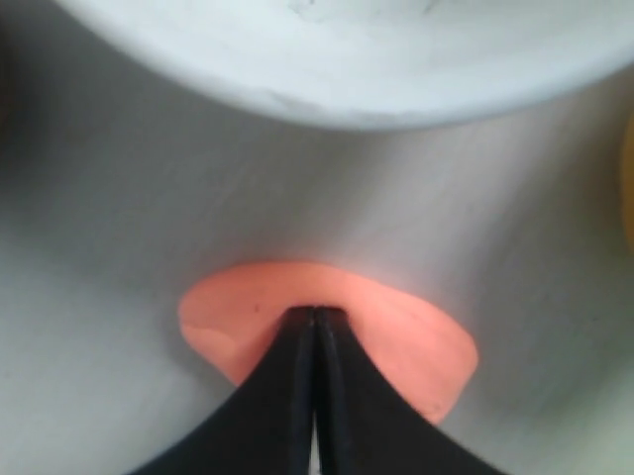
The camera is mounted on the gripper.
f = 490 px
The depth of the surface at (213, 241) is 11 centimeters.
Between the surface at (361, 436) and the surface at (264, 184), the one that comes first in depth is the surface at (361, 436).
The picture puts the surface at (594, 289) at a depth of 11 centimeters.
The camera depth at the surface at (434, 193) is 10 centimeters.
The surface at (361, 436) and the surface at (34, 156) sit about 8 centimeters from each other.
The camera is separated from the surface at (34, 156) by 10 centimeters.
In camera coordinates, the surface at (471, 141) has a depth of 10 centimeters.
